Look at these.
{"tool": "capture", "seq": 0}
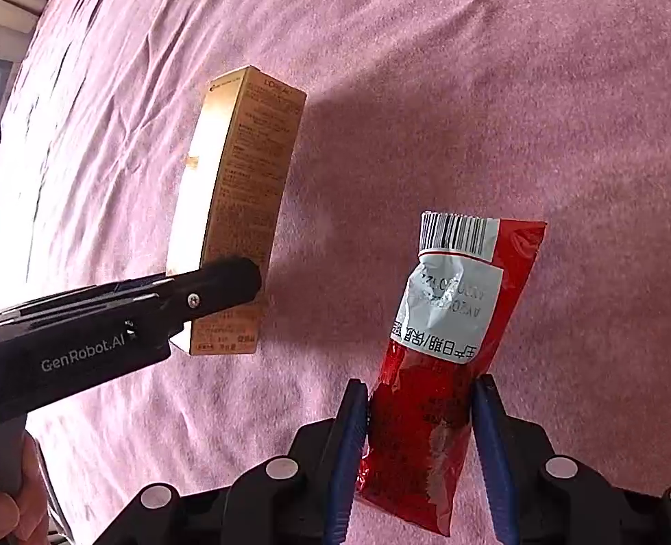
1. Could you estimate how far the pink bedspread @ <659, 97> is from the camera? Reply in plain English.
Around 0.112 meters.
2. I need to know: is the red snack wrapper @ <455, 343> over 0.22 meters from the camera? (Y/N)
N
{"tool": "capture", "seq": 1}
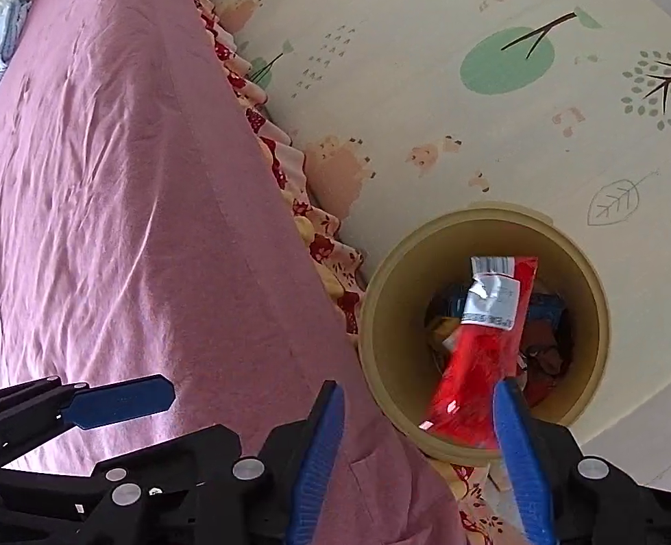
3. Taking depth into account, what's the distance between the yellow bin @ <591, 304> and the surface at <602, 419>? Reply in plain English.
0.301 meters
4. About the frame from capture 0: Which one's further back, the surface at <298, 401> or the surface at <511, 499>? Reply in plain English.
That's the surface at <298, 401>.
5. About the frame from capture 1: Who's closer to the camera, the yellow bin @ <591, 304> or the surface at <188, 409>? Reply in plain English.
Pretty sure it's the surface at <188, 409>.
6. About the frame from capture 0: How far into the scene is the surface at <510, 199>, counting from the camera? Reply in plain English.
0.143 meters, roughly.
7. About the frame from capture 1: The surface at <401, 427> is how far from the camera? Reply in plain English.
The camera is 0.442 meters from the surface at <401, 427>.
